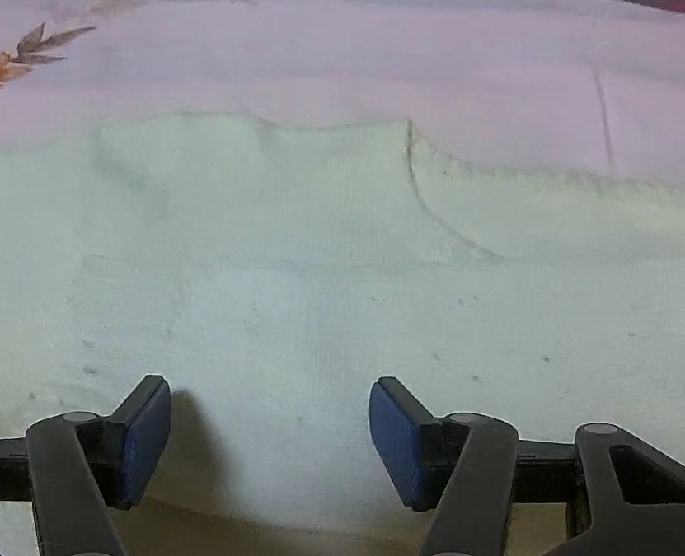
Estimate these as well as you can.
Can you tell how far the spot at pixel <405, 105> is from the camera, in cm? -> 26.4 centimetres.
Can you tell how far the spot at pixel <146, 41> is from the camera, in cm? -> 29.7 centimetres.
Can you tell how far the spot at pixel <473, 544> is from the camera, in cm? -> 6.5 centimetres.
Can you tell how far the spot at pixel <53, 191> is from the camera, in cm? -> 21.7 centimetres.
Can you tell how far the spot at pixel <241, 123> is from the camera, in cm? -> 24.8 centimetres.
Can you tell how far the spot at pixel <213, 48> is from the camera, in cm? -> 29.2 centimetres.
